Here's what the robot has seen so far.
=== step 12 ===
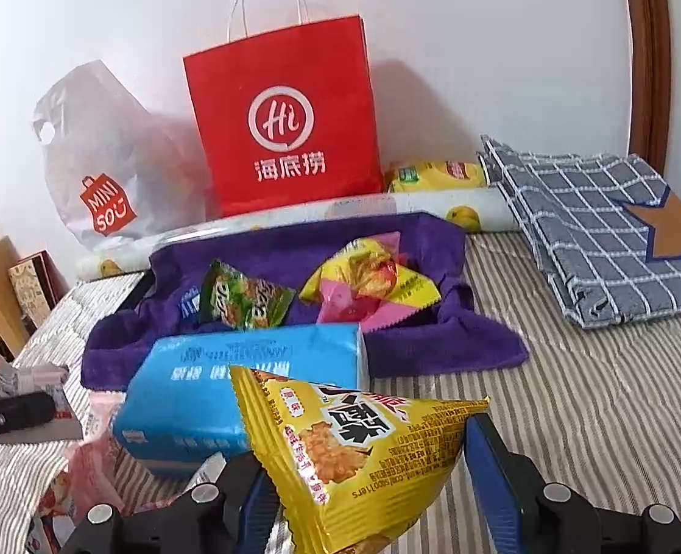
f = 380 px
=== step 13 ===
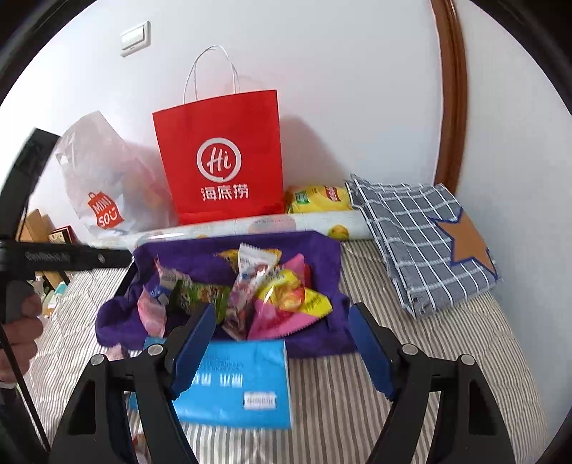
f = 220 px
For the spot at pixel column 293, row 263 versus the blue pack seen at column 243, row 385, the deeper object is the spot at pixel column 293, row 263.
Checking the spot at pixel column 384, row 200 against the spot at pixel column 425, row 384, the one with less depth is the spot at pixel column 425, row 384.
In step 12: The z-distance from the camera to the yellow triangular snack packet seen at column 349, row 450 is 8.8 cm.
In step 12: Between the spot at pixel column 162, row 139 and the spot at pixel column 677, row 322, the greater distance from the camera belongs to the spot at pixel column 162, row 139.
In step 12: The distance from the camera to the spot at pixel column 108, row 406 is 25.5 cm.
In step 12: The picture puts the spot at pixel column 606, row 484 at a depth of 15.3 cm.
